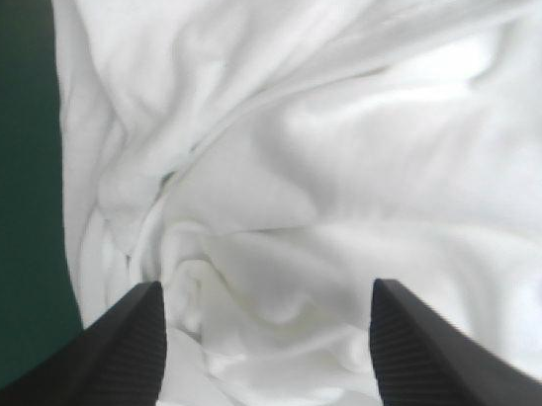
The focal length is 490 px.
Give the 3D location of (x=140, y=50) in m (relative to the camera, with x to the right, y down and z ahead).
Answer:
(-0.043, -0.051, 0.161)

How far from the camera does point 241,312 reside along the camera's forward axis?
7.15 inches

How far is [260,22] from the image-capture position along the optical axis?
0.502 feet

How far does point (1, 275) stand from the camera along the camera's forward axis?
0.623 ft

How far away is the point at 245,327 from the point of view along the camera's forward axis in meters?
0.182

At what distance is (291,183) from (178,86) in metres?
0.050

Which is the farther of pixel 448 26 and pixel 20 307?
pixel 20 307

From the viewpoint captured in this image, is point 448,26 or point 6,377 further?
point 6,377

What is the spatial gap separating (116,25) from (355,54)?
7.8 cm

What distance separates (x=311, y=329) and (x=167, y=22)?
11.8 cm

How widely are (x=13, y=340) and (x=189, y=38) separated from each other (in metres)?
0.140

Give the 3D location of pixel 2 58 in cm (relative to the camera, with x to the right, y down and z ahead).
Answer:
(-9.3, -5.0, 16.7)

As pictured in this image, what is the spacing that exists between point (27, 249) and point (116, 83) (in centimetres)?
7.5

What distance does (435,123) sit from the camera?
16.1 centimetres

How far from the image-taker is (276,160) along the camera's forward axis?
0.535 ft

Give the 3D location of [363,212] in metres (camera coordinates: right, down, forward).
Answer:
(0.031, 0.003, 0.167)

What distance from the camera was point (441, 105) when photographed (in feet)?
0.531

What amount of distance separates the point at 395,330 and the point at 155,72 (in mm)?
112

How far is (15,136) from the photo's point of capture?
0.174 meters

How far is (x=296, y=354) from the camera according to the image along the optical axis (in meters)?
0.183
